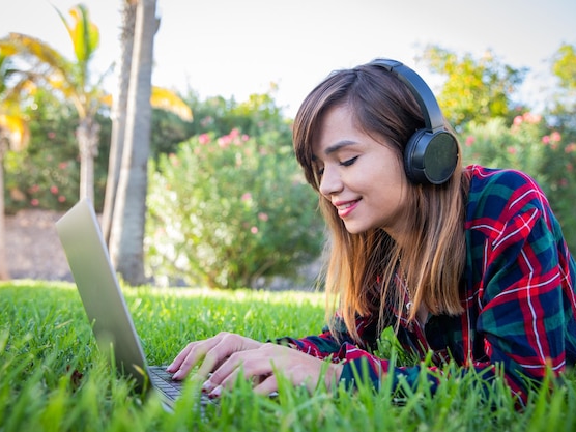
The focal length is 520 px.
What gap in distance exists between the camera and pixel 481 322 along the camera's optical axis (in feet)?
4.63

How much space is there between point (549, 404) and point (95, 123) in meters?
15.7

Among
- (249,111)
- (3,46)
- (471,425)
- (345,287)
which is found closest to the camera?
(471,425)

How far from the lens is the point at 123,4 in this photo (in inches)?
349

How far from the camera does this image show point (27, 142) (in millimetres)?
15917

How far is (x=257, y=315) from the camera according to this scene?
3.23 meters

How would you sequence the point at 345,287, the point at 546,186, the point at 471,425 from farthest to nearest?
the point at 546,186 → the point at 345,287 → the point at 471,425

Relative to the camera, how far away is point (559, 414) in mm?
1128

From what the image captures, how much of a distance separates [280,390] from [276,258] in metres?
7.63

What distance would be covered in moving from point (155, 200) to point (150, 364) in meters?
7.14

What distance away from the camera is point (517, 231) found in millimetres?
1407

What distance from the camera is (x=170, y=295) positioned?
4.54 metres

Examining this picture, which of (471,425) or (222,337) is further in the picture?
(222,337)

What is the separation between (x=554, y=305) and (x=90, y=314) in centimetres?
126

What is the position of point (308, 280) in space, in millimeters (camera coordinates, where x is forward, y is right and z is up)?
(9935, 387, -1236)

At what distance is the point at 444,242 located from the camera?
1.59 metres

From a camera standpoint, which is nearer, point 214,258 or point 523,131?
point 214,258

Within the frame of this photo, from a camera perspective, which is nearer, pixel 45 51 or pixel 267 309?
pixel 267 309

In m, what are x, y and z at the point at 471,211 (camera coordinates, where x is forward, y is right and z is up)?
(1.59, 0.56, 0.01)

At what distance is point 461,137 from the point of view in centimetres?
1038

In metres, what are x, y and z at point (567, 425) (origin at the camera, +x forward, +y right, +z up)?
(1.03, 0.55, -0.41)

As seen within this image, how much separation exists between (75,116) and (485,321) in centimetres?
1842

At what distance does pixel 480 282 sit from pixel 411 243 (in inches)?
11.4
